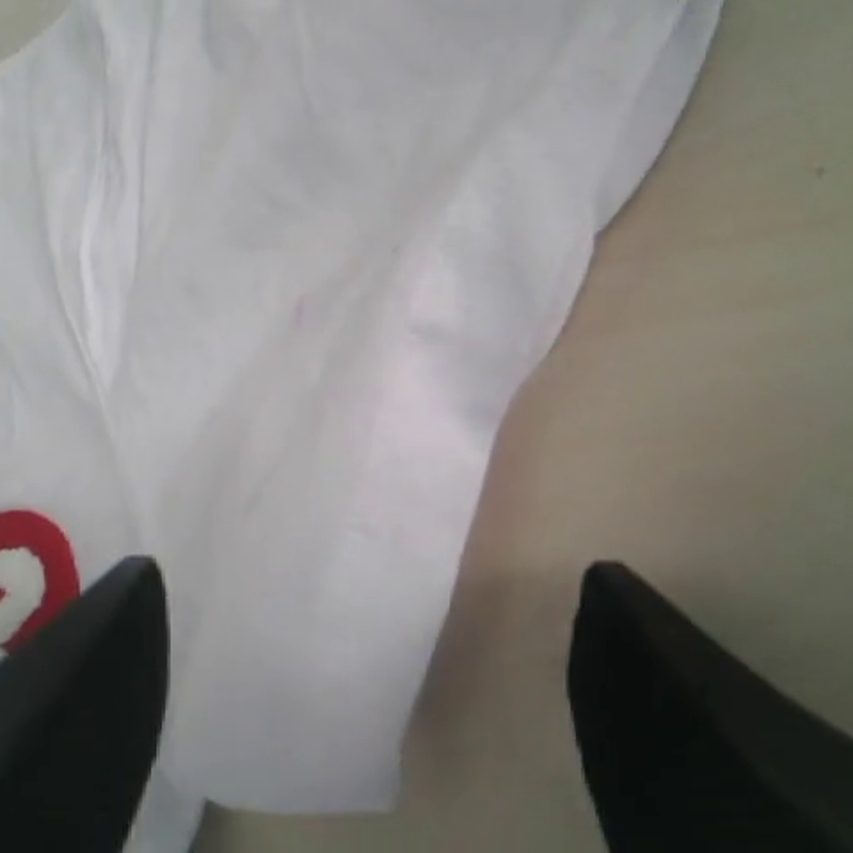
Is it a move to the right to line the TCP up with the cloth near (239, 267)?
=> no
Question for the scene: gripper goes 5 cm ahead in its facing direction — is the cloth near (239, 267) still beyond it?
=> yes
